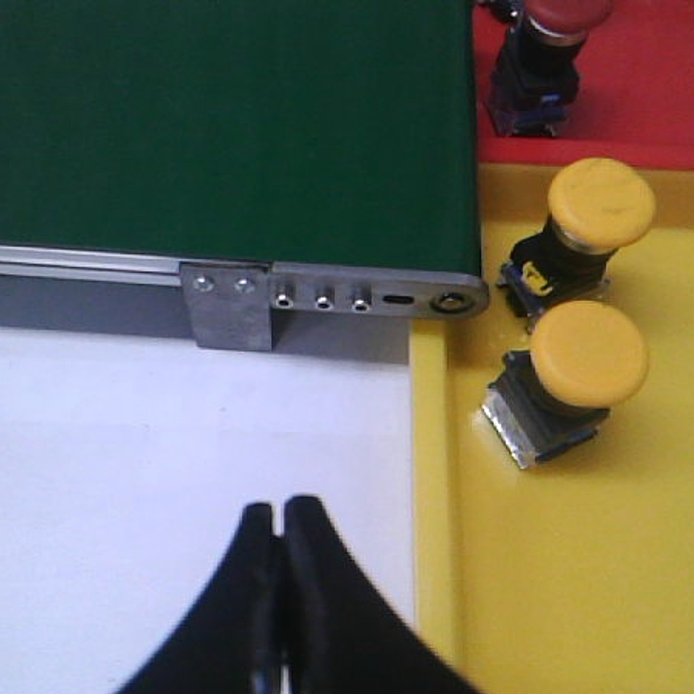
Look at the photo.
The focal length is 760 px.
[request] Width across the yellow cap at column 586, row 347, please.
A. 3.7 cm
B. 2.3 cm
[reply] A.
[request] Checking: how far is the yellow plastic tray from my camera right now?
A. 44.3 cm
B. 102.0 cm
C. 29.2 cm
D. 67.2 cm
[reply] C.
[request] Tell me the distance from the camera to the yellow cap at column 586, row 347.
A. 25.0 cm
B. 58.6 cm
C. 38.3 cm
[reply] A.
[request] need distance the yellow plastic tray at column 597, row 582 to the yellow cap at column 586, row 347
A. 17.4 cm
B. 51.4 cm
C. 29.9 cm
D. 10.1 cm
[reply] D.
